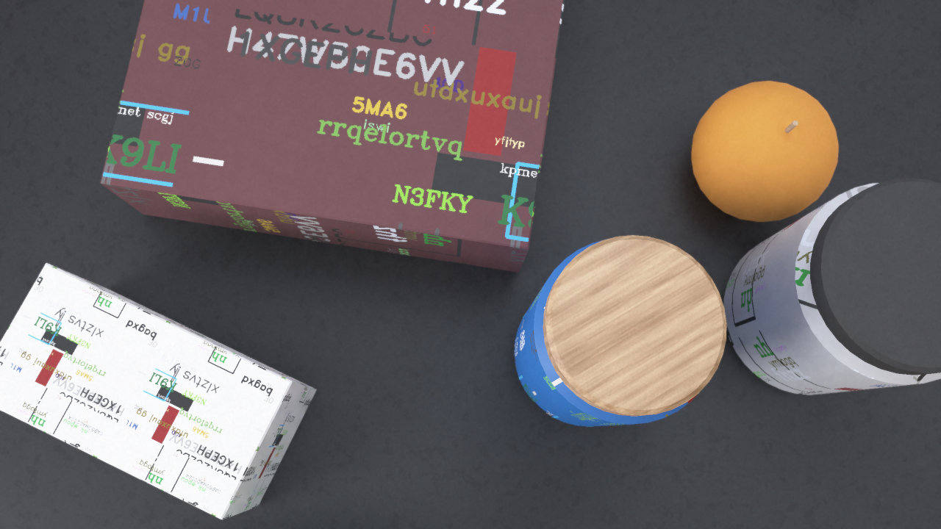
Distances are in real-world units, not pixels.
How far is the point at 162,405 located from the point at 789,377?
0.955 ft

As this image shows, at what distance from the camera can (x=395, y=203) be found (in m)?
0.414

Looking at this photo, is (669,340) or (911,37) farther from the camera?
(911,37)

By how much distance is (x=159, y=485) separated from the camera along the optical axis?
375 mm

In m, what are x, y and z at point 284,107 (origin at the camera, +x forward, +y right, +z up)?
(0.422, -0.089, 0.075)

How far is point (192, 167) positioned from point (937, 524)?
414mm

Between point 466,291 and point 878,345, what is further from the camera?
point 466,291

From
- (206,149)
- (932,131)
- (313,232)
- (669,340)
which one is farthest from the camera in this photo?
(932,131)

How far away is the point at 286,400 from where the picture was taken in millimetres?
391

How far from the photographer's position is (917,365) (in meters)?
0.342

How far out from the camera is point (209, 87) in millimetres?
423

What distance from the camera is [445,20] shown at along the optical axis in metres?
0.432

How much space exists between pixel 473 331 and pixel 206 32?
200mm

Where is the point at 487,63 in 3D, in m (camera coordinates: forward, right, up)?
(0.428, 0.008, 0.098)

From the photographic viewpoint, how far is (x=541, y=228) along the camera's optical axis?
1.563ft

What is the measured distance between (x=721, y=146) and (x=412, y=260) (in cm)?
16.9

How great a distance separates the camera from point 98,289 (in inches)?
15.38

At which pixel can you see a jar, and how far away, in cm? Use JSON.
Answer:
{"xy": [621, 333], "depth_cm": 33.3}
